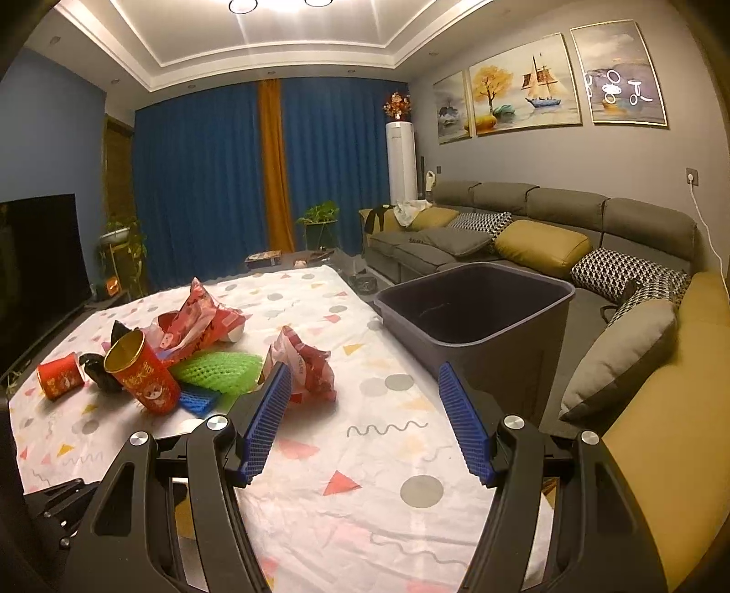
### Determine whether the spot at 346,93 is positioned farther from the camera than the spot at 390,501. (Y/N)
Y

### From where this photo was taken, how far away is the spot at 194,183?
Approximately 8.8 feet

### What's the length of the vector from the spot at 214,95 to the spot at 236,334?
Approximately 11.7 feet

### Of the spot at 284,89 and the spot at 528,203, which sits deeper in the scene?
The spot at 284,89

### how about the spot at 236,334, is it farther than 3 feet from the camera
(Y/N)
N

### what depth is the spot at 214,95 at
Approximately 7.8 feet

